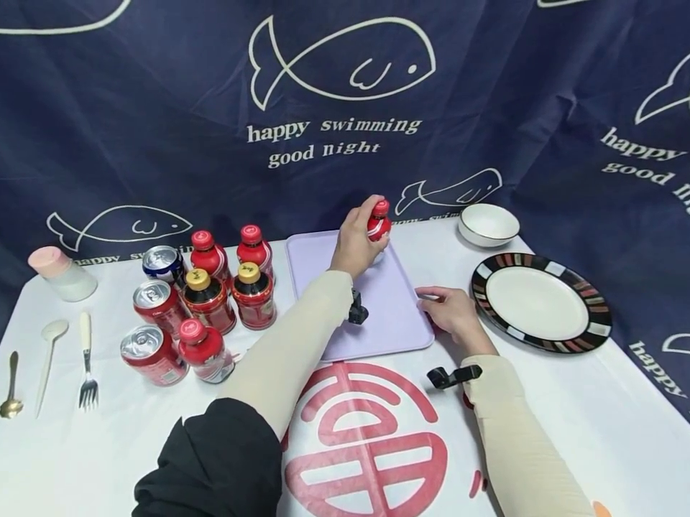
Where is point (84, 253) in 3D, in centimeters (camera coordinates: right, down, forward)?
(-48.4, -1.0, 57.3)

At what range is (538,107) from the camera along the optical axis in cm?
60.2

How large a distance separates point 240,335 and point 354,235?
0.879ft

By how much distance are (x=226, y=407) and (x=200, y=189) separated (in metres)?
0.37

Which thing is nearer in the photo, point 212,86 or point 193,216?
point 212,86

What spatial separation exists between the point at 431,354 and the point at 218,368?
33.3 centimetres

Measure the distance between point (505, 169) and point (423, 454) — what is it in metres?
0.57

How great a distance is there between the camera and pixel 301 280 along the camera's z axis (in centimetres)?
62.9

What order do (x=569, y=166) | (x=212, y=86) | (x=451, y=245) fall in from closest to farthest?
1. (x=212, y=86)
2. (x=569, y=166)
3. (x=451, y=245)

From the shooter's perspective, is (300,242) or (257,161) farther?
(300,242)

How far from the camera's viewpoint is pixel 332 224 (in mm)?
674

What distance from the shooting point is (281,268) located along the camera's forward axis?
647 millimetres

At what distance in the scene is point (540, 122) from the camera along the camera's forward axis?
62.6 cm

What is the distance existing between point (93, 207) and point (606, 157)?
0.79 m

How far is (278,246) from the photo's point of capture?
67.8cm

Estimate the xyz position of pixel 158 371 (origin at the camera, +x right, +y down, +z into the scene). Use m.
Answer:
(-0.253, 0.171, 0.430)

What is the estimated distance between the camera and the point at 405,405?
0.51 m

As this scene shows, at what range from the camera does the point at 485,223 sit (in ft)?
2.33

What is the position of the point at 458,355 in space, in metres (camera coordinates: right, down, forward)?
(0.176, 0.171, 0.565)

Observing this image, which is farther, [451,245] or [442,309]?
[451,245]

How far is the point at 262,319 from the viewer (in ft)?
1.74

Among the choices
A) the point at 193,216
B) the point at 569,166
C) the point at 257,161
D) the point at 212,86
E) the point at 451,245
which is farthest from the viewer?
the point at 451,245

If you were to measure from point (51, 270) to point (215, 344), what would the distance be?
0.33 m
